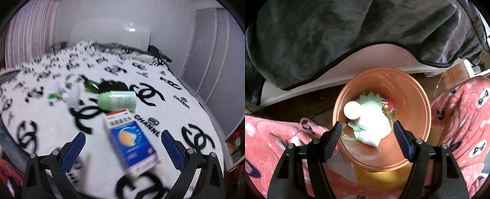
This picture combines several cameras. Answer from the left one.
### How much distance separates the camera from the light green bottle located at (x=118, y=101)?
The estimated depth of the light green bottle located at (x=118, y=101) from the camera is 0.20 metres.

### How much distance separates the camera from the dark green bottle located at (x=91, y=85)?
The estimated depth of the dark green bottle located at (x=91, y=85) from the camera is 0.27 metres.

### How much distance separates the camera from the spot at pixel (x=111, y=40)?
The estimated depth of the spot at pixel (x=111, y=40) from the camera is 1.58 metres.

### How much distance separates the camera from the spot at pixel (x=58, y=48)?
The estimated depth of the spot at pixel (x=58, y=48) from the camera is 1.70 metres.

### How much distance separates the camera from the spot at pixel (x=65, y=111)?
The estimated depth of the spot at pixel (x=65, y=111) from the camera is 0.20 metres.

